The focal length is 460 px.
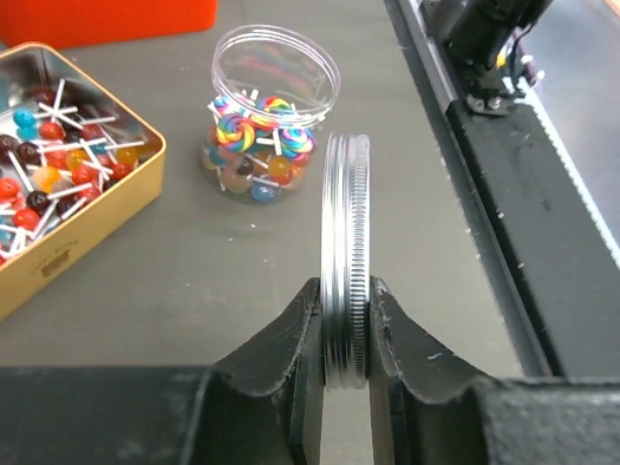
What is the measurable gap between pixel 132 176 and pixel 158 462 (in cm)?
27.8

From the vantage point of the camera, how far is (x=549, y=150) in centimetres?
49.1

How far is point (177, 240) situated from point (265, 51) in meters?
0.146

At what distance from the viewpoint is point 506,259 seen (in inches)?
16.15

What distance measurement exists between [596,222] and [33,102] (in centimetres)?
50.7

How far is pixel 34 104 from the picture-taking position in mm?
334

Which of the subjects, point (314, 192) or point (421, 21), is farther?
point (421, 21)

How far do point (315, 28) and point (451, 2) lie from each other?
0.152m

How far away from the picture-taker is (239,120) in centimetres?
31.6

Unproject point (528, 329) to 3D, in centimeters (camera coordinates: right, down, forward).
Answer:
(18.4, 8.2, 37.5)

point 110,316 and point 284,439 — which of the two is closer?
point 284,439

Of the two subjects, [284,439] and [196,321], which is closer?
[284,439]

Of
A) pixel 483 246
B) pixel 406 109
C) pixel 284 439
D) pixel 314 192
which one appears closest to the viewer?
pixel 284 439

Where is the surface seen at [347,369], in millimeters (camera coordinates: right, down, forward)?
(10, 37, 124)

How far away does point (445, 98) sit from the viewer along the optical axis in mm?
503

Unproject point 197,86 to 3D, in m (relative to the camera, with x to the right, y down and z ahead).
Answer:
(-0.097, -0.127, 0.409)

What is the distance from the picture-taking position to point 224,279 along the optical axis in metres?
0.321

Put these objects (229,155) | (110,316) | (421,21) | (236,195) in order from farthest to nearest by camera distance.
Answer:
1. (421,21)
2. (236,195)
3. (229,155)
4. (110,316)

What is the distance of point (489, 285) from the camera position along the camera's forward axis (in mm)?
387

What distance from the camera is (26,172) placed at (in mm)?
310

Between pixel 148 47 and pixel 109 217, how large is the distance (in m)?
0.196

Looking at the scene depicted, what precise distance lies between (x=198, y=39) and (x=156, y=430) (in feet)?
1.520

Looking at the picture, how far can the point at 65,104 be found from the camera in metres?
0.334
